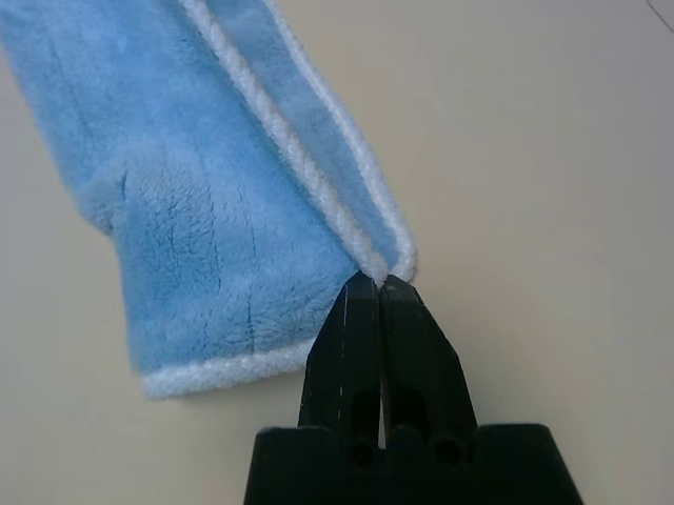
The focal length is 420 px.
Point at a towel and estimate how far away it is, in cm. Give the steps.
Position in the image: (200, 139)
Edges: (81, 212), (342, 107)
Apparent size = sqrt((342 - 81)**2 + (212 - 107)**2) = 281 px
Real size ~ 10.8 cm
Depth = focal length * real size / apparent size = 420 * 10.8 / 281 = 16.1 cm
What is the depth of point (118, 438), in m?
0.14
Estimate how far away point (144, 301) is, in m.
0.14
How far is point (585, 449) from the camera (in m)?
0.17
